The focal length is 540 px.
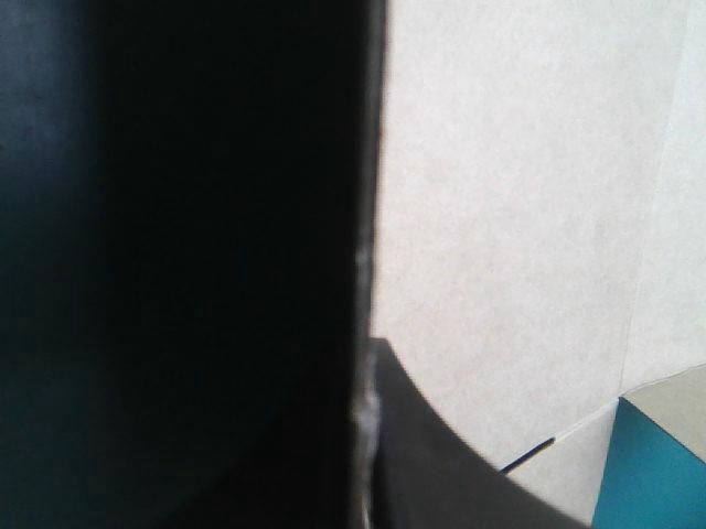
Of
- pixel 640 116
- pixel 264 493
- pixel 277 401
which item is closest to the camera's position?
pixel 264 493

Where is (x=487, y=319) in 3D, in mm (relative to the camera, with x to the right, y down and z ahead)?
(54, 32, 215)

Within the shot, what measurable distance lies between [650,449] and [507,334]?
13.3 cm

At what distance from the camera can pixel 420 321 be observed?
195 mm

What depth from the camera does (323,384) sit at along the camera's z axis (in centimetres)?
9.5

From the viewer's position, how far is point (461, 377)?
21.5 centimetres

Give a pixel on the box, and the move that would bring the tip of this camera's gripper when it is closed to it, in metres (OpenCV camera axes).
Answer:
(530, 220), offset (0.070, -0.038, 0.095)

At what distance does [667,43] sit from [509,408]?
17.2cm

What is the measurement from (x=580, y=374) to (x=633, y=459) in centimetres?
7.4

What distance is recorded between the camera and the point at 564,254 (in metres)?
0.234

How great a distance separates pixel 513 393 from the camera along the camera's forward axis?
238 mm

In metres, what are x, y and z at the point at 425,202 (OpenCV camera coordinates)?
(0.026, -0.012, 0.182)

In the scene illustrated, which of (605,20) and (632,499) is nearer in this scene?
(605,20)

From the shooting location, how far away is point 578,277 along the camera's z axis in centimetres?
24.4

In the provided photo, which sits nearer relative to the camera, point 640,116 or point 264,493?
point 264,493

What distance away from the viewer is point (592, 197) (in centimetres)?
23.5

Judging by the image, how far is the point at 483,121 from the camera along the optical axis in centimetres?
18.8

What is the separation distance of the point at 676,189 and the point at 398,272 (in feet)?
0.575
